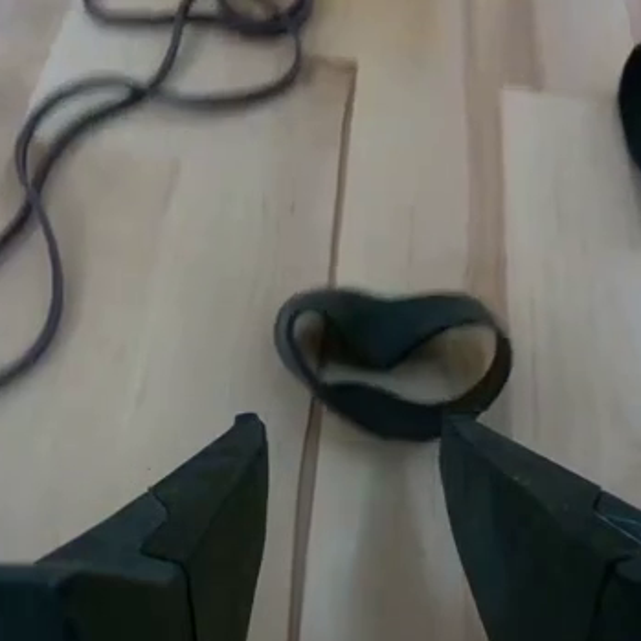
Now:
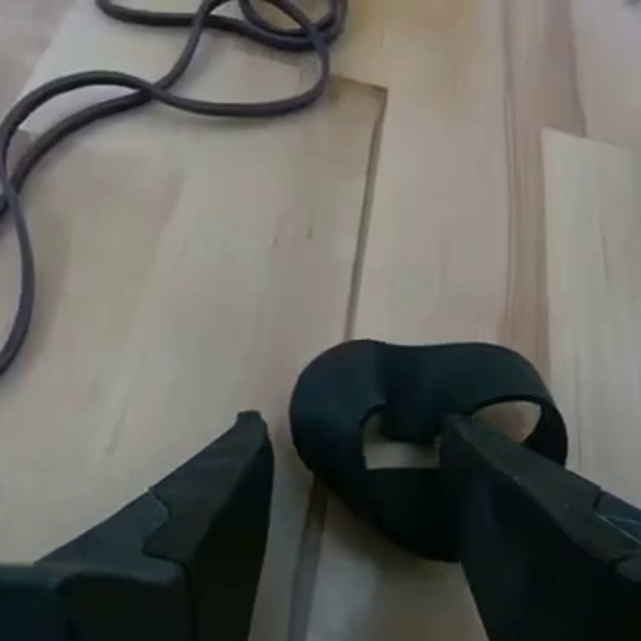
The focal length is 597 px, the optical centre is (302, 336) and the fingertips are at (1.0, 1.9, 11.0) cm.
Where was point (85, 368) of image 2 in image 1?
[112, 339]
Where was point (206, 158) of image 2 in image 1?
[197, 146]
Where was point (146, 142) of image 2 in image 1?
[143, 136]
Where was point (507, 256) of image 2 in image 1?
[469, 208]
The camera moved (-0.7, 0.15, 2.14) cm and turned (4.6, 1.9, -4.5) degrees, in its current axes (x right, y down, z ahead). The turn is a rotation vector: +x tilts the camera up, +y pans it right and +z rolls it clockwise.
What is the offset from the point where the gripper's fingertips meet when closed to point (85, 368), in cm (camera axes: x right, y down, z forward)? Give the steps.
Match in image 1: (112, 339)
Lens distortion: small
Without the rotation = (112, 339) rotated by (-4.6, -1.9, 4.5) degrees = (88, 371)
Disparity in x = 88 - 85 = 3 px, too small to triangulate
Depth by eye ~ 11.2 cm
Right of the camera = (x - centre x) * depth / focal length = (85 - 302) * 11.2 / 597 = -4.1 cm
Down from the camera = (y - centre y) * depth / focal length = (368 - 336) * 11.2 / 597 = 0.6 cm
From the fingertips = (right, down, depth) - fingertips = (-4.1, 0.6, 11.2) - (1.0, 1.9, 11.0) = (-5.1, -1.3, 0.2) cm
Between the fingers? no
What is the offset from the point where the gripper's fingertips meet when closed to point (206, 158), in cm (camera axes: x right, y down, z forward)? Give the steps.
Match in image 1: (197, 146)
Lens distortion: small
Without the rotation = (197, 146) rotated by (-4.6, -1.9, 4.5) degrees = (192, 188)
Disparity in y = 188 - 158 = 30 px
Pixels from centre = 188 - 336 = -148 px
Depth = (focal length * move down - pixels from centre * move ahead) / disparity = (597 * 0.15 - (-148) * 2.14) / 30 = (89.55 - (-316.72)) / 30 = 406.27 / 30 = 13.5 cm
Right of the camera = (x - centre x) * depth / focal length = (206 - 302) * 13.5 / 597 = -2.2 cm
Down from the camera = (y - centre y) * depth / focal length = (158 - 336) * 13.5 / 597 = -4.0 cm
From the fingertips = (right, down, depth) - fingertips = (-2.2, -4.0, 13.5) - (1.0, 1.9, 11.0) = (-3.2, -5.9, 2.5) cm
Between the fingers? no
